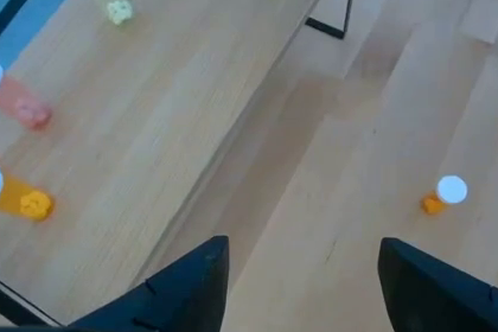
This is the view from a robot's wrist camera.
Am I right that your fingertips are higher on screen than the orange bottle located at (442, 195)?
no
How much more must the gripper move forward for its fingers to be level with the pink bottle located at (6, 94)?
172 millimetres
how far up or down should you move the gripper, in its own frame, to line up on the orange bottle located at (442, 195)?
68 millimetres down
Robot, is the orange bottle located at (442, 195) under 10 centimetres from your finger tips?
no
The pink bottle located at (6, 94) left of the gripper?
yes
